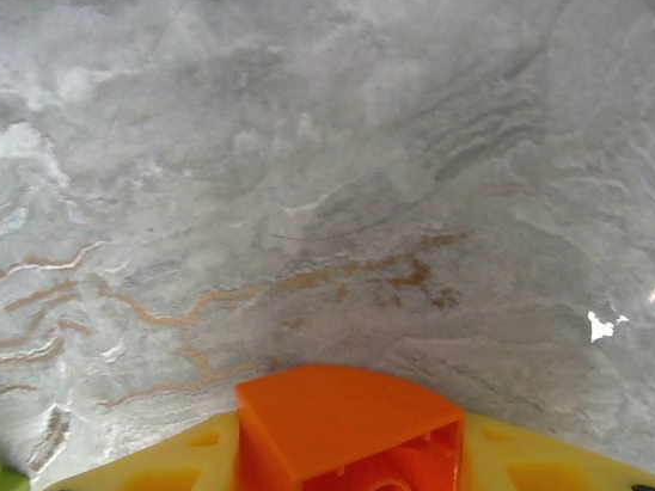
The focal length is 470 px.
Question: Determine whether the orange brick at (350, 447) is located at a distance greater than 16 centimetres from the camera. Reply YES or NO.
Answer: NO

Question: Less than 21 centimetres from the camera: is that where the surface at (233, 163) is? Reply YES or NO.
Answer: YES

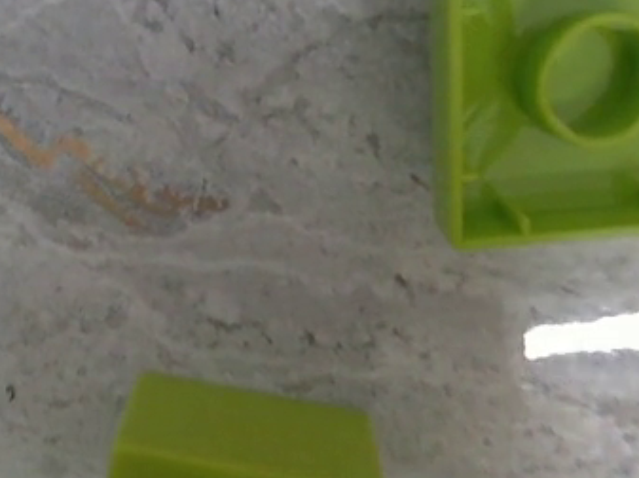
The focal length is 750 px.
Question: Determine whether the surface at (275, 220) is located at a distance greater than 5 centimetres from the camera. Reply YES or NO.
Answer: YES

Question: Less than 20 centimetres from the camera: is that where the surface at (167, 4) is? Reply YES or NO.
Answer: YES

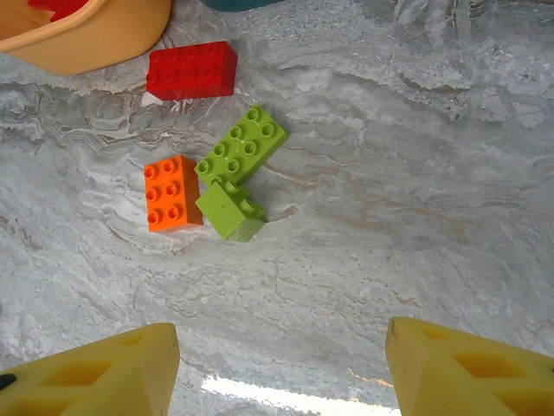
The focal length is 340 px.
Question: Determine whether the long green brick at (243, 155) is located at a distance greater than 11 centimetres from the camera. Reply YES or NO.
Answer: YES

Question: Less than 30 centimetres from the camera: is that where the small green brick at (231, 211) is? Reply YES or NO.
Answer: YES

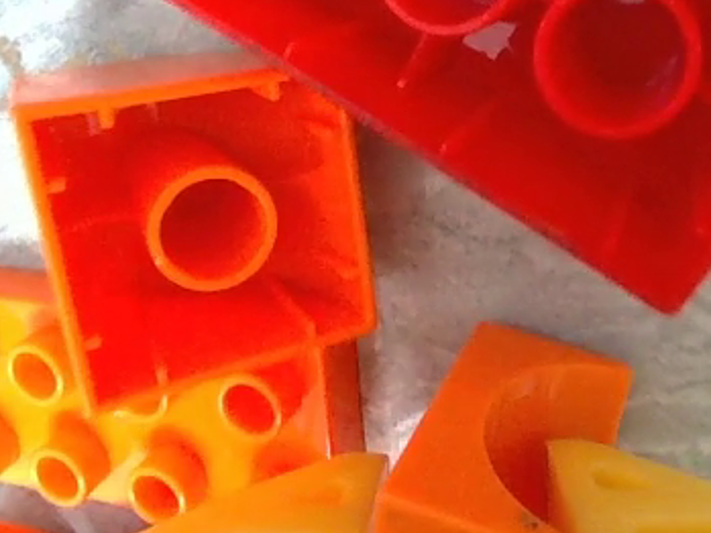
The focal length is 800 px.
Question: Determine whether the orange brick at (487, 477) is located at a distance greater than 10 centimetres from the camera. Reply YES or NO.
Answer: NO

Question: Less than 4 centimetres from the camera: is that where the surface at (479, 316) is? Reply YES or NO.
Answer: NO

